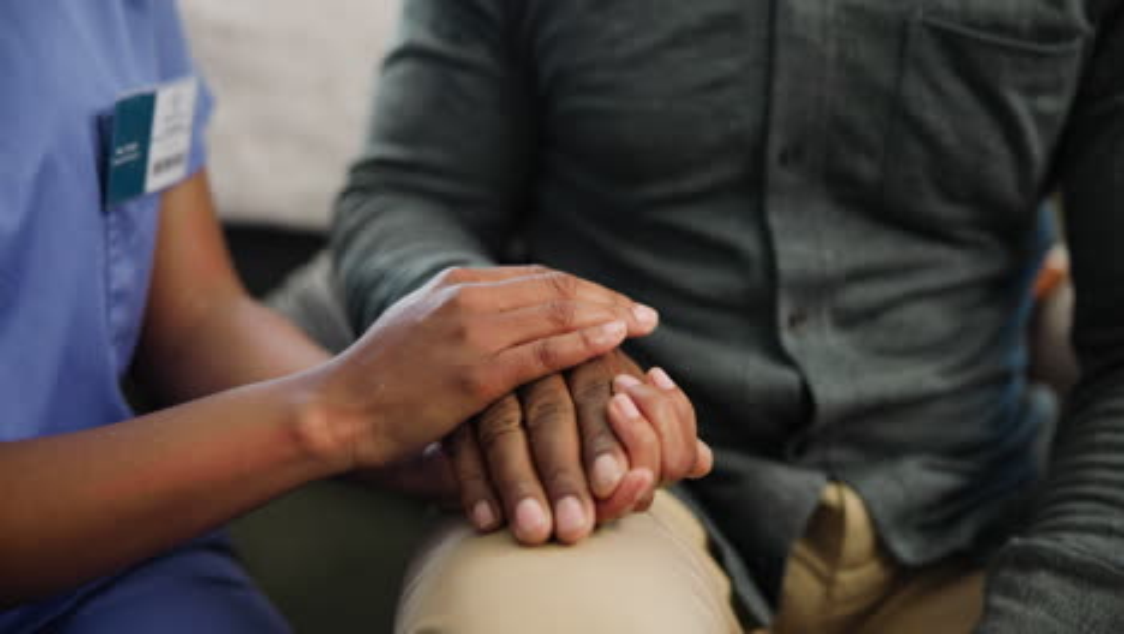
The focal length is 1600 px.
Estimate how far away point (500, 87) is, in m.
1.042
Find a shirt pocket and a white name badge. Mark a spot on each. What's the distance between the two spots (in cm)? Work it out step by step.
Shirt pocket: pixel (978, 121), depth: about 94.7 cm
White name badge: pixel (150, 140), depth: about 89.1 cm
Gap across the image: about 47.6 cm
Depth gap = 94.7 - 89.1 = 5.6 cm
Distance = sqrt(gap across the image^2 + depth gap^2) = sqrt(47.6^2 + 5.6^2) = 47.9 cm
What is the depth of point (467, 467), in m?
0.838
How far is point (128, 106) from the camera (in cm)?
87.5
